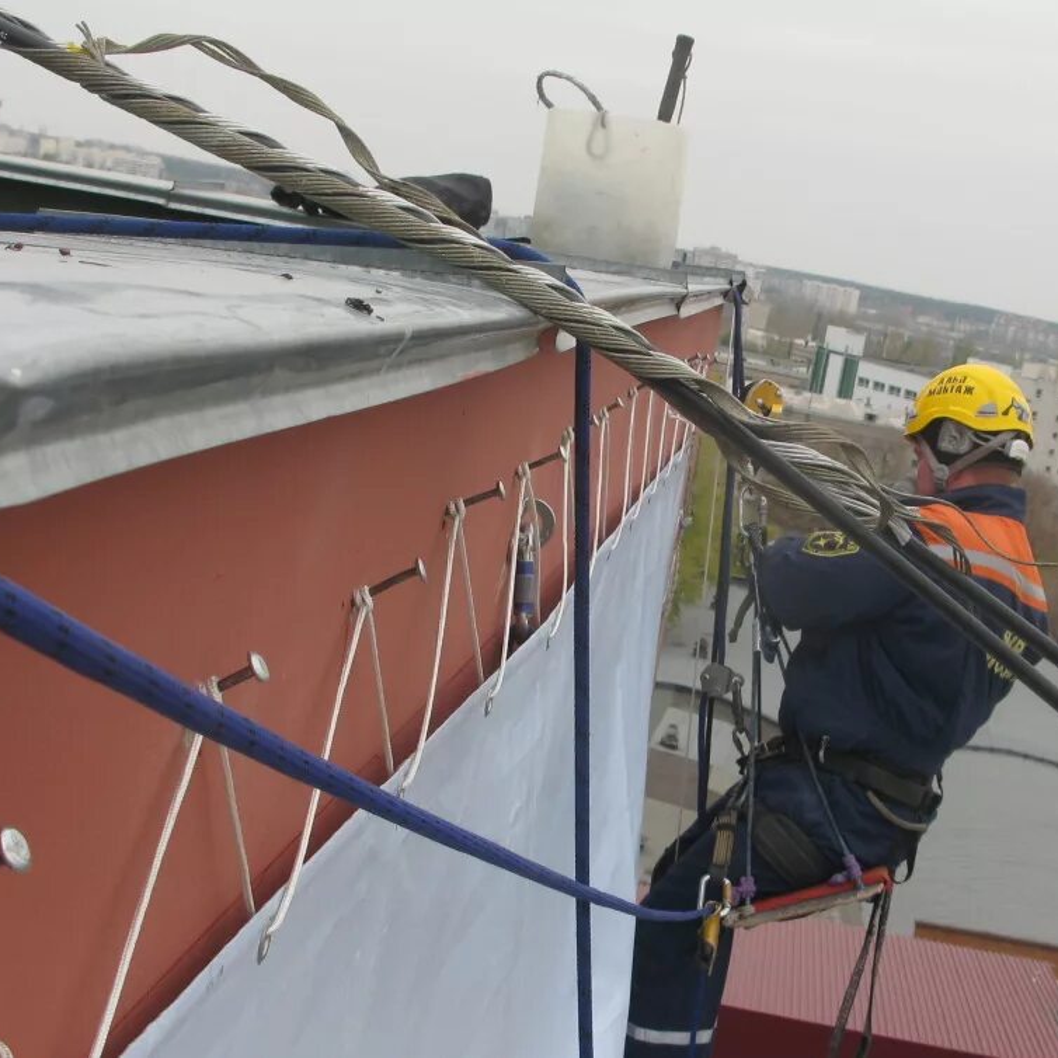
How far is it from the yellow helmet at x=974, y=403 over to the dark blue jacket at x=895, y=636? Answer: 1.8 feet
how wide would u say the dark blue jacket is Answer: 1.8 feet
Give an estimate of the overall length of the yellow helmet. Answer: 0.8 feet
Quick one: depth of the dark blue jacket? Answer: 14.8 feet
